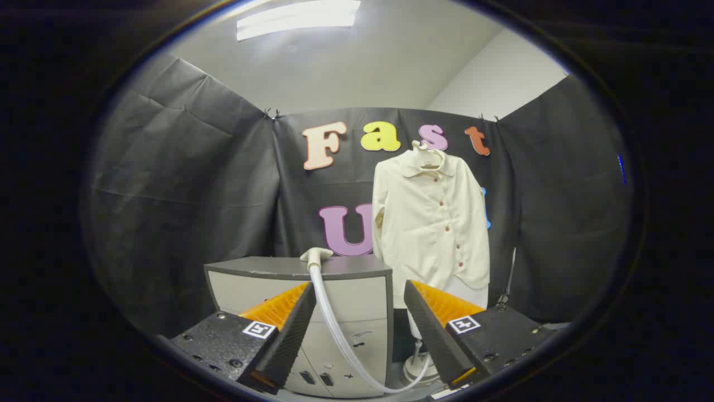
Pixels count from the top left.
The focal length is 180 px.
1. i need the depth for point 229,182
Point 229,182 sits about 64.9 cm away.
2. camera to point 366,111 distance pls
Close to 103.5 cm.
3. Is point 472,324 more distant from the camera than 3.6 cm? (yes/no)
yes
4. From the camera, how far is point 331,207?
Close to 93.4 cm.
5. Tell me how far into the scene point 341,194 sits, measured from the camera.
I'd say 94.3 cm.
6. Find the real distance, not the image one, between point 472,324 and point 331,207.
90.1 cm
